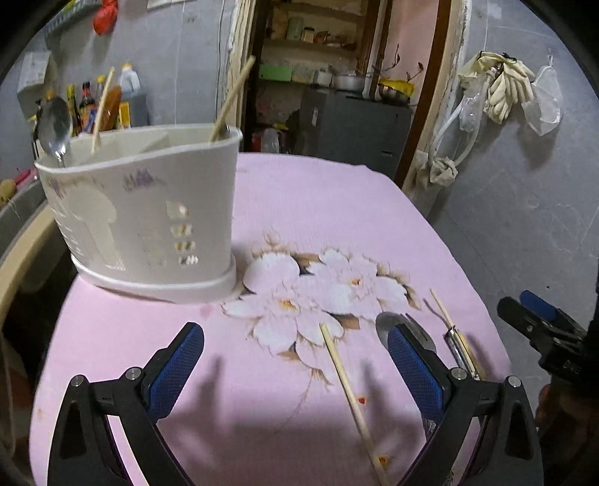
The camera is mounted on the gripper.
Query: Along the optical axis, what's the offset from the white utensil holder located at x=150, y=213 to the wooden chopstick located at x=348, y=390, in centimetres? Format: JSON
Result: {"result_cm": 2.4}
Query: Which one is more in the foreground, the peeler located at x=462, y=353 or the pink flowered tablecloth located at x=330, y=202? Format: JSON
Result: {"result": "peeler"}
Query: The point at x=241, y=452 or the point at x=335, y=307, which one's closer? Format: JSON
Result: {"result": "point at x=241, y=452"}
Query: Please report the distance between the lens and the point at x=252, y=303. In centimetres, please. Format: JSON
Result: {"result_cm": 18.5}
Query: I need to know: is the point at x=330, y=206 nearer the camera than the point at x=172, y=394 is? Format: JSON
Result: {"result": false}
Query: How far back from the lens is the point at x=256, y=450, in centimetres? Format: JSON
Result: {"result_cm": 10.3}
